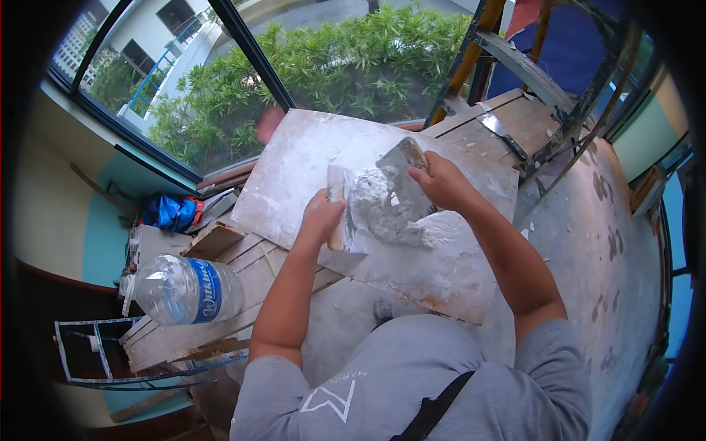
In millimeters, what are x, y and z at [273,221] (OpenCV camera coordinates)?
(-229, -3, 587)

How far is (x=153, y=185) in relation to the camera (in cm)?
135.9

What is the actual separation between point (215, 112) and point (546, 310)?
226.0 centimetres

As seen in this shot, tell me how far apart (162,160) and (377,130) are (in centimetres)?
175.8

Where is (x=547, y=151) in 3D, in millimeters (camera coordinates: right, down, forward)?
(488, -184, 401)

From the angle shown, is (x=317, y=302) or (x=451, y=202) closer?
(x=451, y=202)

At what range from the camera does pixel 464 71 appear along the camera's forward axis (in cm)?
57.4

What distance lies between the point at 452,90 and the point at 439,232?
0.55 metres

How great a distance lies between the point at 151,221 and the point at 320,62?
2110 millimetres

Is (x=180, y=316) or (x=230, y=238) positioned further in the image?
(x=230, y=238)

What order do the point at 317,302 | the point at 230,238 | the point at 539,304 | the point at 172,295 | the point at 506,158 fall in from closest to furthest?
the point at 539,304 < the point at 172,295 < the point at 506,158 < the point at 230,238 < the point at 317,302

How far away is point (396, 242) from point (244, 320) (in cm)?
45.8

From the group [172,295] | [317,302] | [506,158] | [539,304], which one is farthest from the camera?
[317,302]

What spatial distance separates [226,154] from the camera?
1.71 m

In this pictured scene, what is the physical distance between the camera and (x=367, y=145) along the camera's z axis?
59.7 cm

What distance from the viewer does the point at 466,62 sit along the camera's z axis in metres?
0.53

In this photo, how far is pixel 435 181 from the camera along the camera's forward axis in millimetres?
339

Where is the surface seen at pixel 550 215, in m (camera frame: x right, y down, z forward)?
(1.467, -0.053, 1.253)

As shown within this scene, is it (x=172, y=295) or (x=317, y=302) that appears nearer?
(x=172, y=295)

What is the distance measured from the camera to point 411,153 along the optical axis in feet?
1.27

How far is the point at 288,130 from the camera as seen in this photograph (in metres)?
0.66

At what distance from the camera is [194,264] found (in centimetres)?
40.6

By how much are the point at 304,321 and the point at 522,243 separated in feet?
1.28
